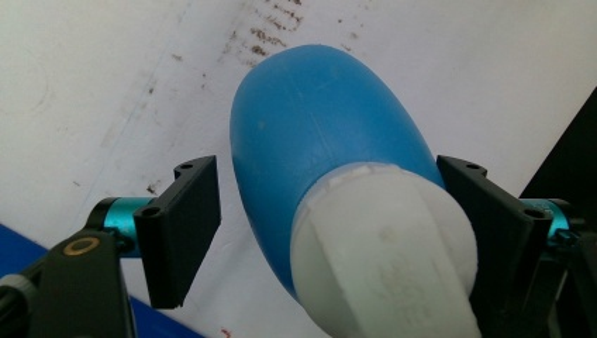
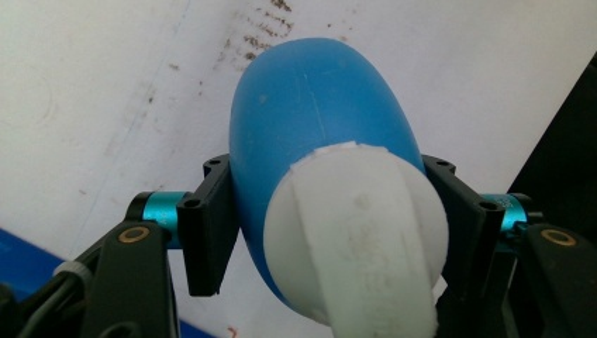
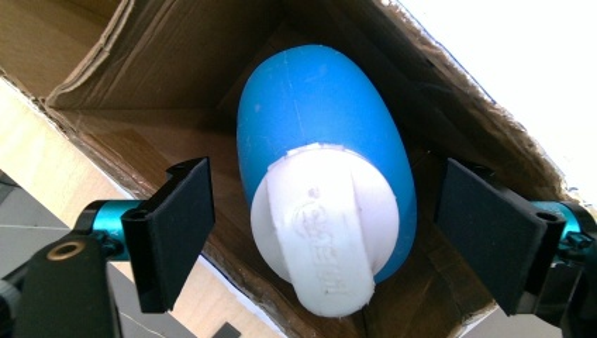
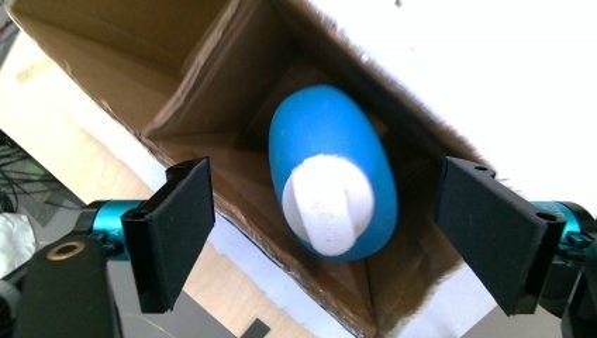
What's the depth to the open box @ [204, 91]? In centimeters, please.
17
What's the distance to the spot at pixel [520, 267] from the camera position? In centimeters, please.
7
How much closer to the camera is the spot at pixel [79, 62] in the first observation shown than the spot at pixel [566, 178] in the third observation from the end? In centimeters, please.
4
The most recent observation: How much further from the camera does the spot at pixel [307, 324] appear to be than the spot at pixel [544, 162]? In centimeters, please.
6
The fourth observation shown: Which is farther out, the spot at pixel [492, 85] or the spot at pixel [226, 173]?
spot at pixel [492, 85]
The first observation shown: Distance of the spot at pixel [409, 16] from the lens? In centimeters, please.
23
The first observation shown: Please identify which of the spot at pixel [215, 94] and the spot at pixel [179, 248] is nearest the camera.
spot at pixel [179, 248]
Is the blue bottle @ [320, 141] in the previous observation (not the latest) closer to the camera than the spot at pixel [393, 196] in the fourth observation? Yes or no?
Yes.
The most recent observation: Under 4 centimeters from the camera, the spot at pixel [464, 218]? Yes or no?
No.
